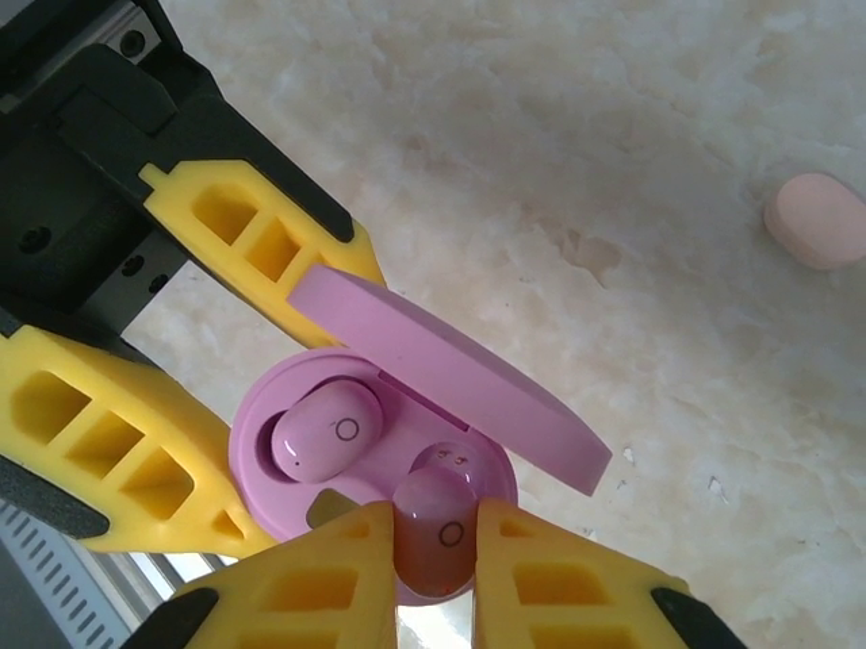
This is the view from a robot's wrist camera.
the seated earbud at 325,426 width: 0.8 inches
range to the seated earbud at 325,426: 3.7 inches
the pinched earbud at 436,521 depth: 3.4 inches
